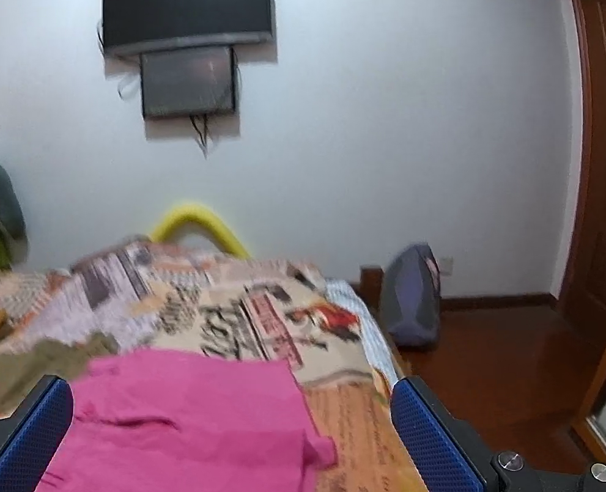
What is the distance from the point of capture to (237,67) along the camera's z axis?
149.7cm

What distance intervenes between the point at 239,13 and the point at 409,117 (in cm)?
88.1

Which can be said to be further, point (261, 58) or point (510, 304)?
point (510, 304)

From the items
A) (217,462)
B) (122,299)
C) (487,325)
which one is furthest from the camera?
(487,325)

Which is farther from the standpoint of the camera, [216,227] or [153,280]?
[216,227]

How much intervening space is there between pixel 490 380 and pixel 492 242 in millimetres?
807

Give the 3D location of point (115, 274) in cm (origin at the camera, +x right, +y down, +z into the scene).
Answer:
(-44.6, 6.4, 81.8)

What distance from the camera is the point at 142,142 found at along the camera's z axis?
5.058ft

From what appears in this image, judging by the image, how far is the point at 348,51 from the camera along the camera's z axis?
1.535 meters

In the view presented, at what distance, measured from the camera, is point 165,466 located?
32.4 cm

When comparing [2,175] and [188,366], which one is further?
[2,175]

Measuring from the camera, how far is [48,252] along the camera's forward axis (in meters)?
1.612

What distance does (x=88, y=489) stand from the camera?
253 millimetres

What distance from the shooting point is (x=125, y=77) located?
1.442 meters

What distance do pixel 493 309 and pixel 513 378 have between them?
64.9 cm

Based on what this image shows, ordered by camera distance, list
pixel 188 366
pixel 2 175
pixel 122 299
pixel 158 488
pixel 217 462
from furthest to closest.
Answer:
pixel 2 175 → pixel 122 299 → pixel 188 366 → pixel 217 462 → pixel 158 488

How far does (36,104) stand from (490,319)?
261.2cm

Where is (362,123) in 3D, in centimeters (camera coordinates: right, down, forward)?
(28.5, -55.2, 163.8)

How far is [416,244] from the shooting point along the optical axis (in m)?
1.745

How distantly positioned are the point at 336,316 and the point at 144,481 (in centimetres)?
51.1

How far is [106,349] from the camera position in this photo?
59.8 cm

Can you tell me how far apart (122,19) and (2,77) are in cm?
73.8

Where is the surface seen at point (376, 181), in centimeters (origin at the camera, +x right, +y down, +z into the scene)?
(34.8, -29.9, 172.7)
